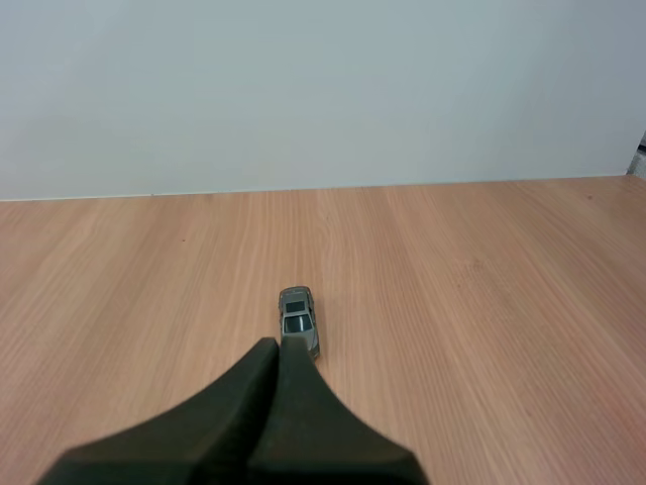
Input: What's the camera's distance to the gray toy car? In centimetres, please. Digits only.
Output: 29
